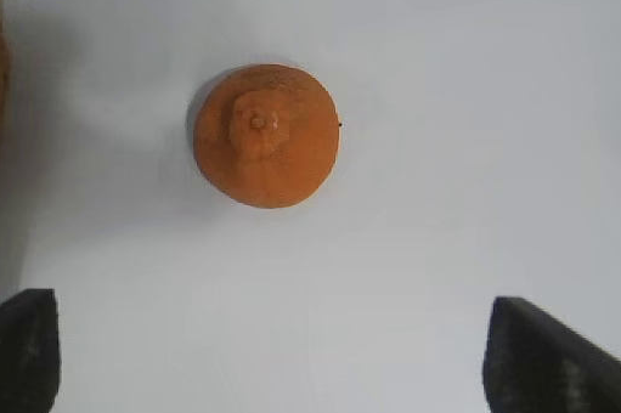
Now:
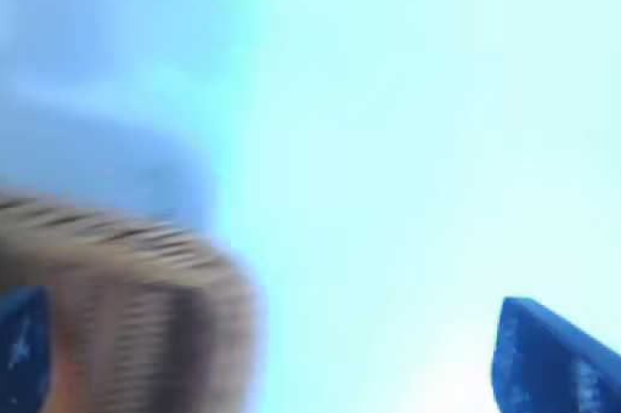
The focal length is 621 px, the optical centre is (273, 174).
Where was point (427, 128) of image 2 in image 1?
out of view
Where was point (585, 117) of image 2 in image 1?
out of view
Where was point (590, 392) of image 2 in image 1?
on the gripper
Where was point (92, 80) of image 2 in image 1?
out of view
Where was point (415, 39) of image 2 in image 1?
out of view
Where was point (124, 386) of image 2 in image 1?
out of view
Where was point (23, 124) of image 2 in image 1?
out of view
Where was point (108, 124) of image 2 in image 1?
out of view
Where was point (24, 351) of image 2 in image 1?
on the gripper
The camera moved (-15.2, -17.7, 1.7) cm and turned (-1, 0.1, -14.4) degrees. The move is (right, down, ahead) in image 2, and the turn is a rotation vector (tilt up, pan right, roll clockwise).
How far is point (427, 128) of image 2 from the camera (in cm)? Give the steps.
In image 1: out of view, so can't triangulate
Estimated depth ≈ 32.1 cm
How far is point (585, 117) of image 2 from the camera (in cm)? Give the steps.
In image 1: out of view, so can't triangulate
Estimated depth ≈ 32.1 cm
